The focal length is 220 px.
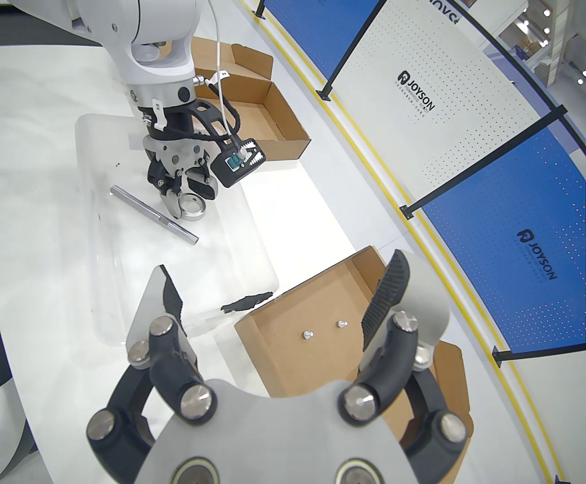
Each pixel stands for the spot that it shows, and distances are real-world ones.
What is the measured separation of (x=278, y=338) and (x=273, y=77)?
220.2 centimetres

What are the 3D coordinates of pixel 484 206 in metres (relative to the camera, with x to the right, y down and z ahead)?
(1.403, -0.261, 1.428)

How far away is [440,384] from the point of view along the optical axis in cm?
42.7

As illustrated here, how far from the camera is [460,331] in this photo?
1549 mm

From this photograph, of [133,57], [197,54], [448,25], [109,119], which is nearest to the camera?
[133,57]

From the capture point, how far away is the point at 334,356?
15.23 inches

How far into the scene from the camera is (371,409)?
0.054 m

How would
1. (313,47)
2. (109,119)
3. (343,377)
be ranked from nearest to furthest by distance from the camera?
(109,119)
(343,377)
(313,47)

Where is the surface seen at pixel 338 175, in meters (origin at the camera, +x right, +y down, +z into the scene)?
(0.428, -0.520, 1.688)

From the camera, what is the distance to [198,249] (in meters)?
0.365

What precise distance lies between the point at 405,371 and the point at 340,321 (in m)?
0.378

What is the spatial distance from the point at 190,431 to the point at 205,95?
2.161ft

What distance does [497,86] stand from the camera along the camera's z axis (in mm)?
1152

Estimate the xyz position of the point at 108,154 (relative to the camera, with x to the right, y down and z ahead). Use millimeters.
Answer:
(-272, -140, 333)

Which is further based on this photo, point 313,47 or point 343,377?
point 313,47

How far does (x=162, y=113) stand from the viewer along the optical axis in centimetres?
23.5

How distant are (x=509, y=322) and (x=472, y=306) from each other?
247 mm

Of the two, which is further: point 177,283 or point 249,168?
point 177,283

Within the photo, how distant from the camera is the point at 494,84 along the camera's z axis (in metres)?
1.160

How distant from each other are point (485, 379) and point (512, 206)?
1.226 meters

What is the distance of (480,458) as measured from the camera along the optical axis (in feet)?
3.943

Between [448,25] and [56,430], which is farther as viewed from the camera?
[448,25]

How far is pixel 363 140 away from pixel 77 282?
225.9 cm
